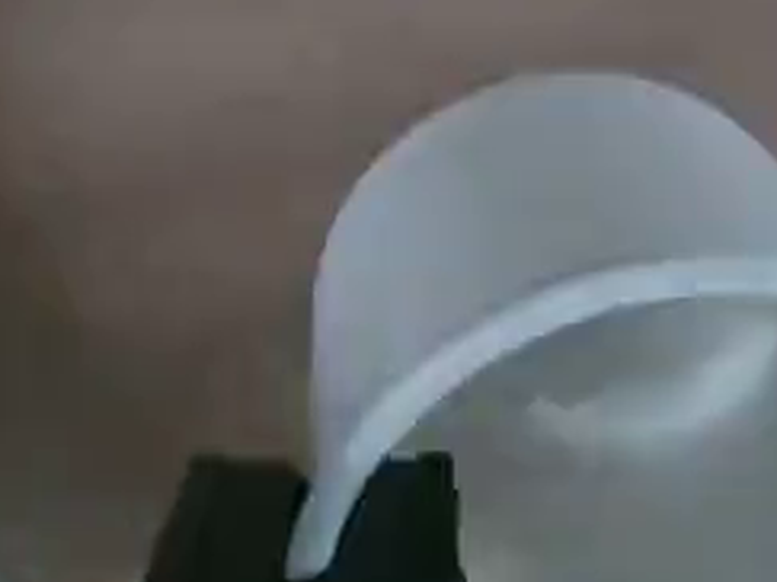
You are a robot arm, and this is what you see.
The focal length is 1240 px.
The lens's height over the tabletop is 0.462 m.
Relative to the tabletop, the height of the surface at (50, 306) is 0.000 m.
